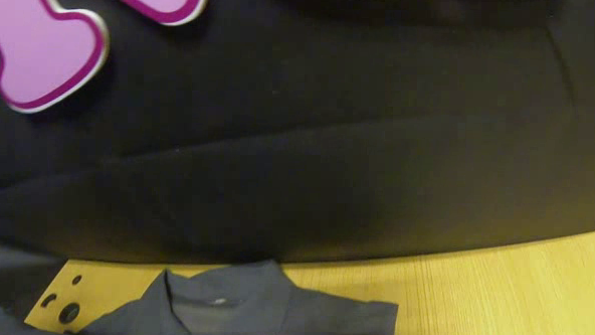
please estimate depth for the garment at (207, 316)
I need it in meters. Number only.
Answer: 0.353
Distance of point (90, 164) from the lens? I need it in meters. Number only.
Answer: 0.251
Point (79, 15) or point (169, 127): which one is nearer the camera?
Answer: point (79, 15)
